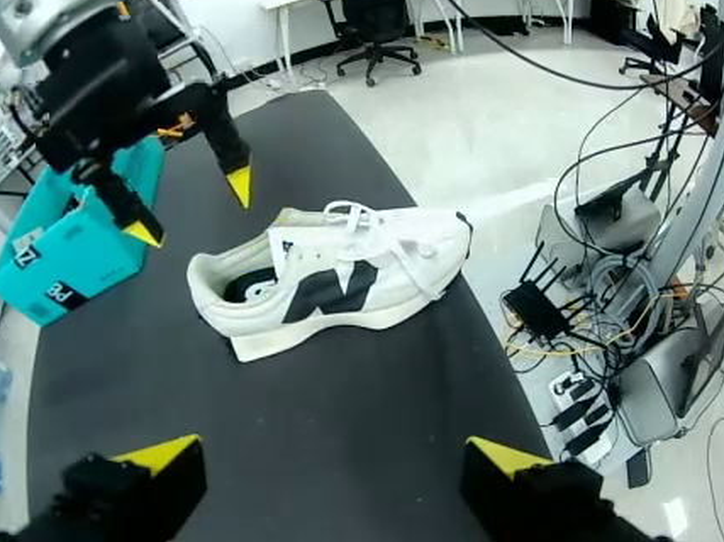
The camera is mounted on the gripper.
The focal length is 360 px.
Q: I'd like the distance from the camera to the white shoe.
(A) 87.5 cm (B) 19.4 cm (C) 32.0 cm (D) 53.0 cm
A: (C)
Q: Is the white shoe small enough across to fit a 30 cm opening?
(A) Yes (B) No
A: (A)
